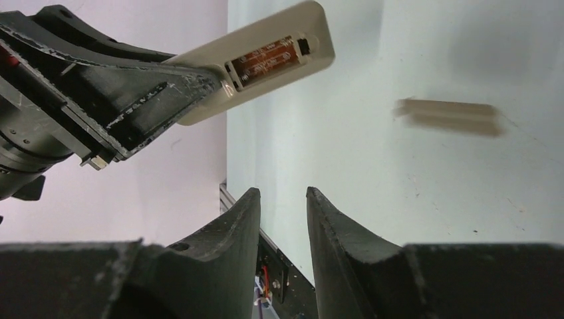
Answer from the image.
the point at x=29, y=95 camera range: 166 mm
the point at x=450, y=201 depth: 207 mm
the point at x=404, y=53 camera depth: 234 mm
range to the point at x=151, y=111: 196 mm
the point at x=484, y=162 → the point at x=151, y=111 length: 225 mm
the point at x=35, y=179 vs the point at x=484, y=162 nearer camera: the point at x=484, y=162
